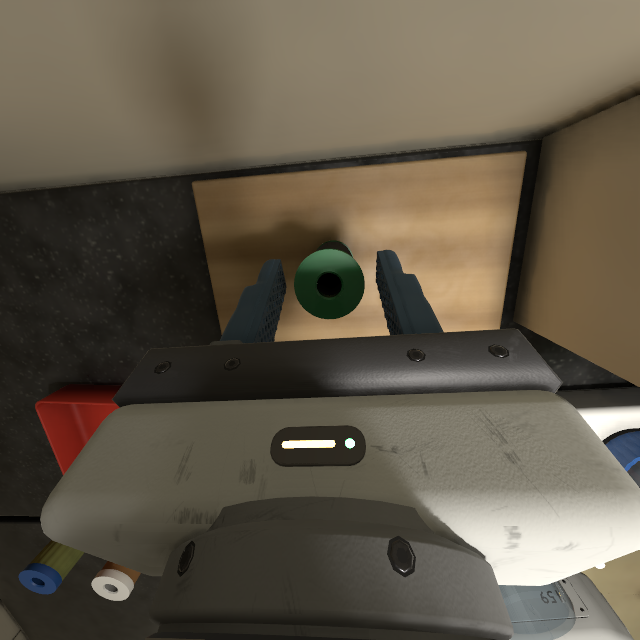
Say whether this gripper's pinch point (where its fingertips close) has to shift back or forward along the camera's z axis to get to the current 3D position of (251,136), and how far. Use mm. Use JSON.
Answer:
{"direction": "forward", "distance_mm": 24}

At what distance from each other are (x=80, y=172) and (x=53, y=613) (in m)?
0.82

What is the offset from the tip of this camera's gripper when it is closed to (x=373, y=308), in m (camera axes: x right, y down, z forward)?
(0.048, 0.019, 0.108)

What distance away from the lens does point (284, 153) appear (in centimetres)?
23.0

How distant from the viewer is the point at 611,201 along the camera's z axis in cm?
17.0

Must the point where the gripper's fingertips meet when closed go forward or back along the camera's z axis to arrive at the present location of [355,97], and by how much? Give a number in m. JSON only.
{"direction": "back", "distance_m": 0.020}

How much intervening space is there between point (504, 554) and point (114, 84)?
0.20 meters

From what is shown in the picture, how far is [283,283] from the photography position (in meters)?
0.16

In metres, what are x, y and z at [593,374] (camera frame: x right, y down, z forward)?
(0.296, 0.059, 0.289)

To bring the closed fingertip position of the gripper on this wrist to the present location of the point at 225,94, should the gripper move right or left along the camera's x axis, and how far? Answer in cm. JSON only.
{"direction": "left", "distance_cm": 5.1}

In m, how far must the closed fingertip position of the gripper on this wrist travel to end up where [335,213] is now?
0.11

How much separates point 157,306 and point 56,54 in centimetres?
23.5

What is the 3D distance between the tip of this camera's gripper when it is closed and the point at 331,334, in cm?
12.9

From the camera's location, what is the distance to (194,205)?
260mm

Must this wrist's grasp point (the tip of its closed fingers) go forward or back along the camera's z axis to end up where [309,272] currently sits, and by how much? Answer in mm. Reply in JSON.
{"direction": "back", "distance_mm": 19}

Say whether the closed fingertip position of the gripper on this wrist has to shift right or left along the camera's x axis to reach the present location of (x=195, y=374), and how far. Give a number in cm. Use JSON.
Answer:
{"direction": "left", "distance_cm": 4.0}

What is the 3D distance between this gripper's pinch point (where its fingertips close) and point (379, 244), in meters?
0.11

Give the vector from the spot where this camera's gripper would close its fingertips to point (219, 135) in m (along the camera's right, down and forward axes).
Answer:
(-0.073, -0.093, 0.018)

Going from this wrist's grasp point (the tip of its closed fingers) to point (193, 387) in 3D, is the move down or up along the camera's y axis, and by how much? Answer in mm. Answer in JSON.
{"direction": "down", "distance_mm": 48}

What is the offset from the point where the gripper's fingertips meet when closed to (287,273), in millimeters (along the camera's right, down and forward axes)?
(-38, -16, 103)
